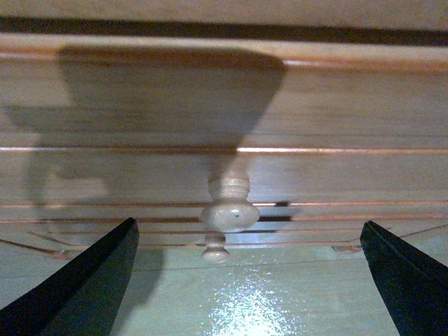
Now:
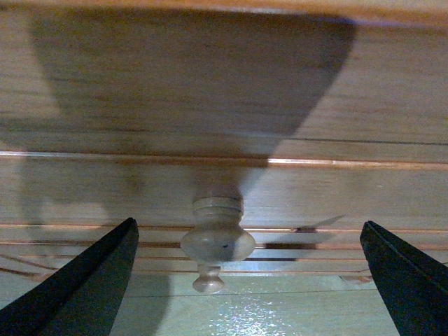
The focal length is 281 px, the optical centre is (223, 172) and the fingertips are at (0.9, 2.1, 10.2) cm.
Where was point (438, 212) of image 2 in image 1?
[408, 187]
